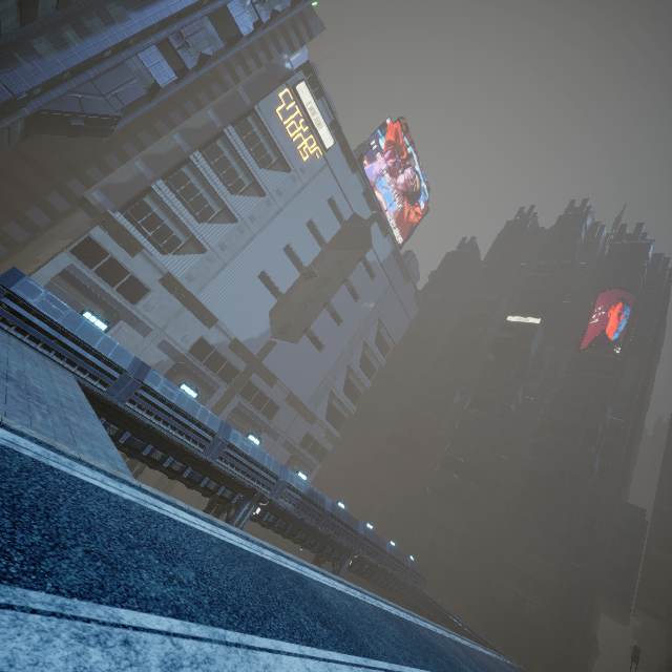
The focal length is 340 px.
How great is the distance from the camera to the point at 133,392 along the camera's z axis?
51.1 feet

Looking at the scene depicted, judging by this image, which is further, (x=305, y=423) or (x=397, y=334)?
(x=397, y=334)

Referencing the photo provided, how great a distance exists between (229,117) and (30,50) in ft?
78.6

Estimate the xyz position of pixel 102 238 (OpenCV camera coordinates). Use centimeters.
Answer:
(-2425, -1008, 3488)

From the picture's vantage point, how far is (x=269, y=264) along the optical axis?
48906 millimetres

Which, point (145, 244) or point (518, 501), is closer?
point (145, 244)

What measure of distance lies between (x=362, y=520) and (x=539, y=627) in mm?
27016

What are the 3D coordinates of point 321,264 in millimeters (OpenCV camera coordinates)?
(-2924, -14837, 69312)

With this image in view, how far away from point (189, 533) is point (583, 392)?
66033 mm

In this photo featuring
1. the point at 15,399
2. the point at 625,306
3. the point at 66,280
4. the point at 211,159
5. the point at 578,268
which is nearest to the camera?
the point at 15,399

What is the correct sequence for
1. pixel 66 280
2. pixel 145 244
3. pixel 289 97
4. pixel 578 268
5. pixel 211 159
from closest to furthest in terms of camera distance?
pixel 66 280 < pixel 145 244 < pixel 211 159 < pixel 289 97 < pixel 578 268

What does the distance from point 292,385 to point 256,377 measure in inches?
274

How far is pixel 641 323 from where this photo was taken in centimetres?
5862

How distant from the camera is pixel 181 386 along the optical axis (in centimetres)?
1862

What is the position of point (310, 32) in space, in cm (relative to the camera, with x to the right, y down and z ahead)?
(-499, -5897, 6519)

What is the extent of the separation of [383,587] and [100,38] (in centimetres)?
5588

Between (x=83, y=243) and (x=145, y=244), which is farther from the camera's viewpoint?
(x=145, y=244)

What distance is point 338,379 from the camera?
204 feet

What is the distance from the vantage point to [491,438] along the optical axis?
2156 inches

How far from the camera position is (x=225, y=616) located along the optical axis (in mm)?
4148

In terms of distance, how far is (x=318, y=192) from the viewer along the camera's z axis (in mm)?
53312

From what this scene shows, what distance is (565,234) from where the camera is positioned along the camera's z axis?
7494 cm

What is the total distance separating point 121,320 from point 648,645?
9114cm
